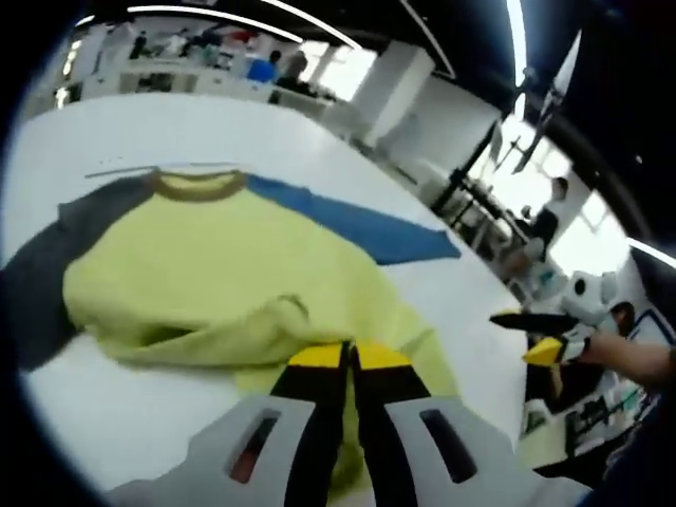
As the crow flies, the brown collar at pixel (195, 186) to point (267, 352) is 20.2 cm.
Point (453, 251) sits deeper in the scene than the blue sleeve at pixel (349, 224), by 13.7 cm.
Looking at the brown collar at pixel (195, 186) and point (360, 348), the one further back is the brown collar at pixel (195, 186).
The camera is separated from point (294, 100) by 220.4 cm.
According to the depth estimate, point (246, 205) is 23.0 cm from the camera.
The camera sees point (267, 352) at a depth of 11.6 cm.
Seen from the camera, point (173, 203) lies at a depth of 17.4 cm.
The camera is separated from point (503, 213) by 55.4 cm.
